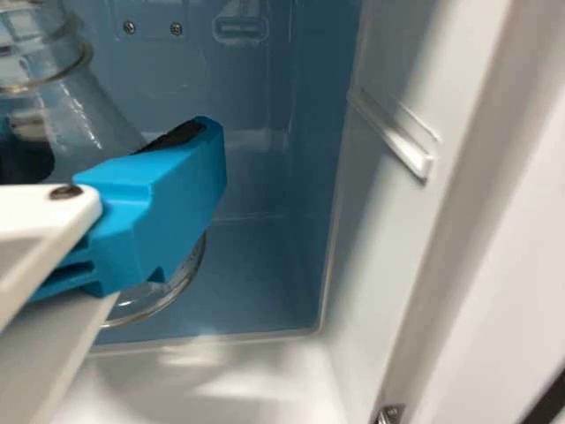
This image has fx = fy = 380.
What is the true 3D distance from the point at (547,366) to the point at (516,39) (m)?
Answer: Measured point to point, the point at (547,366) and the point at (516,39) are 0.082 m apart.
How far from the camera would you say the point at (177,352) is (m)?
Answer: The point at (177,352) appears at a camera distance of 0.234 m.
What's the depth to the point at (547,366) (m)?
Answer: The point at (547,366) lies at roughly 0.102 m from the camera.
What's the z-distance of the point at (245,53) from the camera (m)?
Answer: The camera is separated from the point at (245,53) by 0.283 m.
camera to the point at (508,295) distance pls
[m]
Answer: By my estimate, the point at (508,295) is 0.107 m from the camera.
